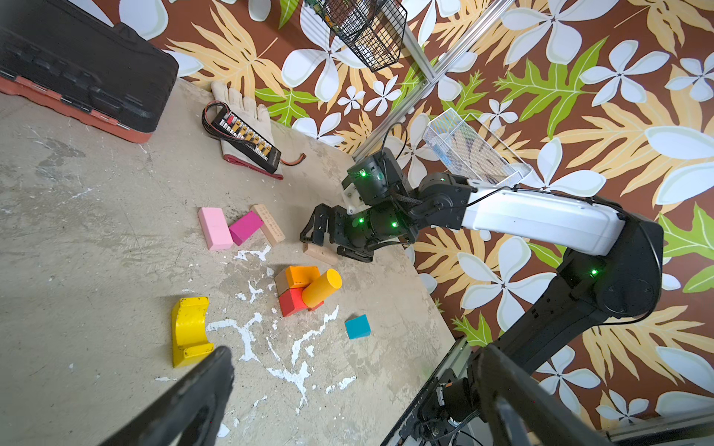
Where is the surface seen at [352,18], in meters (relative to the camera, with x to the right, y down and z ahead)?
(-0.007, -0.429, 0.564)

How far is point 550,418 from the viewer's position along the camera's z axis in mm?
63

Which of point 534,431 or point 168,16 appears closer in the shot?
point 534,431

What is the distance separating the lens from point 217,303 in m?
0.314

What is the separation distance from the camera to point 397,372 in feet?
1.573

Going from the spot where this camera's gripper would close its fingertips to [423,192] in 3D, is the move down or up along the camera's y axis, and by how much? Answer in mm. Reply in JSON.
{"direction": "up", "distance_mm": 86}

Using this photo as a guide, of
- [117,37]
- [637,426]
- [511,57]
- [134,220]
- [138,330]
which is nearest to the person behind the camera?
[138,330]

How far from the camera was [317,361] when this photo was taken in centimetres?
36.9

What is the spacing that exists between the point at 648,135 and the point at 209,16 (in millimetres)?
983

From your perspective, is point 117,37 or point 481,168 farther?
point 481,168

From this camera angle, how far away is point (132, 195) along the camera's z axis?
31.3cm

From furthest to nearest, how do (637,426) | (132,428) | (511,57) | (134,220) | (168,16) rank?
1. (511,57)
2. (637,426)
3. (168,16)
4. (134,220)
5. (132,428)

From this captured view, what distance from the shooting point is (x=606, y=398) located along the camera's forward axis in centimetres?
58.4

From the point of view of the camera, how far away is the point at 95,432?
195 millimetres

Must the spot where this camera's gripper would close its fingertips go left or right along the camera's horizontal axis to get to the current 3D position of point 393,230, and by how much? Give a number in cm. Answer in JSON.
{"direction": "right", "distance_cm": 5.6}

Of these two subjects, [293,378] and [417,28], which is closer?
[293,378]

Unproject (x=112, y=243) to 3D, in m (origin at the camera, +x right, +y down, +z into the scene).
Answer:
(-0.266, 0.024, 0.270)

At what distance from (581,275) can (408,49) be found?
696 mm

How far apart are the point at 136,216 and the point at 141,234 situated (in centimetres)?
2.4

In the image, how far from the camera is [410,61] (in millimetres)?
798

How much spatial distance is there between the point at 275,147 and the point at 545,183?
2.341 ft

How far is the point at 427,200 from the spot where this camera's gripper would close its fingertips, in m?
0.257

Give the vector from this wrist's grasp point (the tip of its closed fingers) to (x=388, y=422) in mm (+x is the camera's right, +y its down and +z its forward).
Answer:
(54, 254, 305)

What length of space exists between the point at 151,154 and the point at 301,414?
1.305ft

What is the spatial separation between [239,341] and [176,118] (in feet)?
1.236

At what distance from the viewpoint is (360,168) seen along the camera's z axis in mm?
346

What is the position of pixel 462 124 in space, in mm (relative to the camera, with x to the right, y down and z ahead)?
(352, -298, 824)
